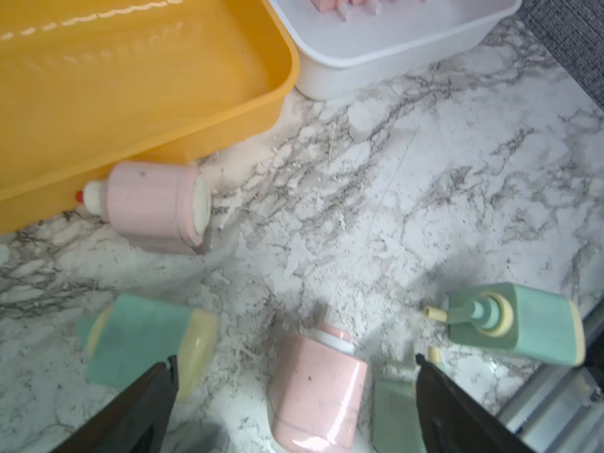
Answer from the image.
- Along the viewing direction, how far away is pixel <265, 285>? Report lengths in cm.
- 25.1 cm.
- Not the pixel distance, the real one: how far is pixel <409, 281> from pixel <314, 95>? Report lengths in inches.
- 9.2 in.
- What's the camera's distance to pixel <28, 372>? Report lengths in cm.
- 19.3 cm.
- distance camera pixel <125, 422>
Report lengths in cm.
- 6.5 cm.
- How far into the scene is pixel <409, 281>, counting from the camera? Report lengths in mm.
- 283 mm.
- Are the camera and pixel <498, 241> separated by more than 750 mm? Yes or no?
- No.
